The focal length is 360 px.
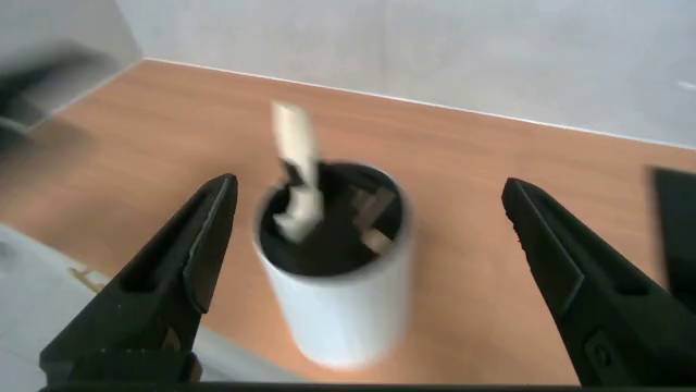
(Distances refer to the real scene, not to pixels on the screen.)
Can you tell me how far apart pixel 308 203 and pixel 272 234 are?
0.153 ft

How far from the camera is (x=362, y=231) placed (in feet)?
1.083

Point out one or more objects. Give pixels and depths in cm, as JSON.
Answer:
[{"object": "holder", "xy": [348, 294], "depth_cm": 31.0}]

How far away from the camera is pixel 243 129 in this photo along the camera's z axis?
811 millimetres

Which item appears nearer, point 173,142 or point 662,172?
point 662,172

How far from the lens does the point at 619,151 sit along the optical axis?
603mm

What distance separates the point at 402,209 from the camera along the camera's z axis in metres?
0.343

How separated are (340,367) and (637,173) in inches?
22.50

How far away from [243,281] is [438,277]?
286 mm

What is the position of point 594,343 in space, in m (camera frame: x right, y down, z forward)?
(0.059, 0.035, 0.082)

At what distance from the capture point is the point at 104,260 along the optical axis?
1.962ft

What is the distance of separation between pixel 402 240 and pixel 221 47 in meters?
0.803

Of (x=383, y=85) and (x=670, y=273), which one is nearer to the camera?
(x=670, y=273)

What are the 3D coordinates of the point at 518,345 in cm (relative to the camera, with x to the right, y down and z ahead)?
(20.4, 17.7, 41.3)

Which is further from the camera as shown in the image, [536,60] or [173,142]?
[173,142]

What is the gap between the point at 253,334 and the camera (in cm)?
46.3

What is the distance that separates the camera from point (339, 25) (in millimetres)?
703

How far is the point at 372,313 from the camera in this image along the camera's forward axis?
344 mm
